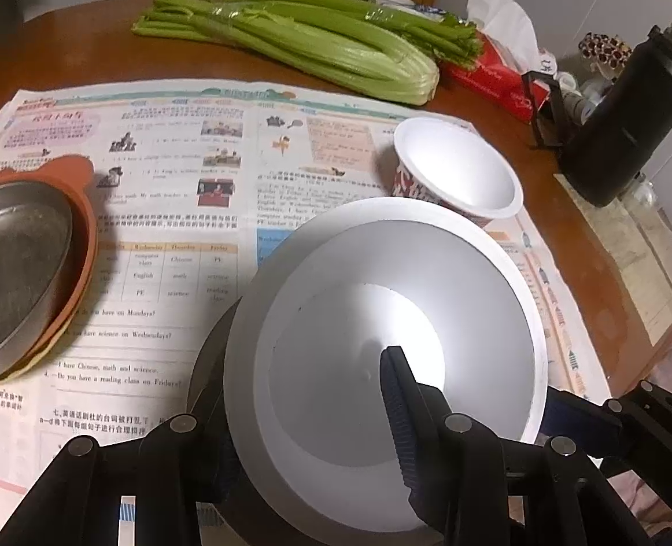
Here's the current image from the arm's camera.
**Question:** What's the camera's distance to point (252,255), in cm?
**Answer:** ~21.4 cm.

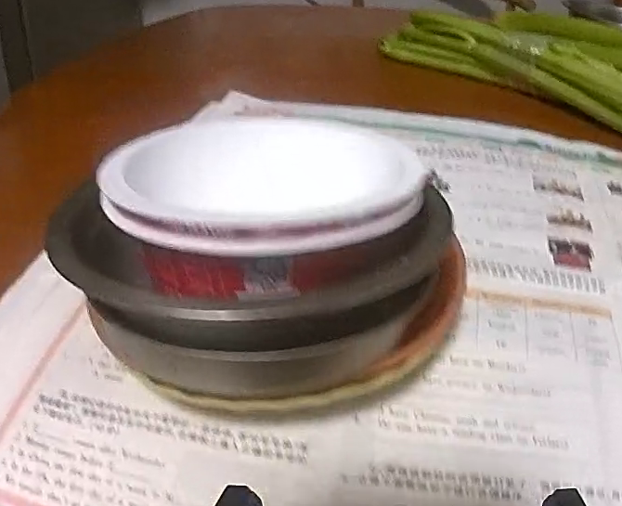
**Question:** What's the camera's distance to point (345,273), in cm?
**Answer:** ~16.9 cm.

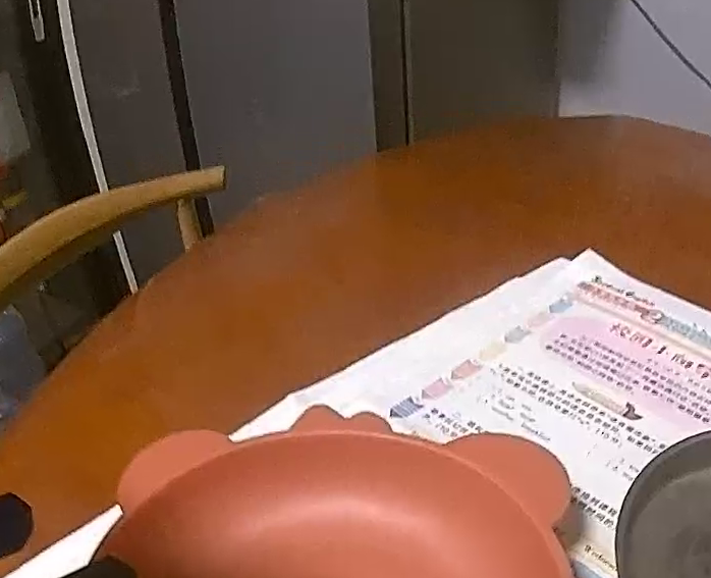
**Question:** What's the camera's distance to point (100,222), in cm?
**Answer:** ~71.5 cm.

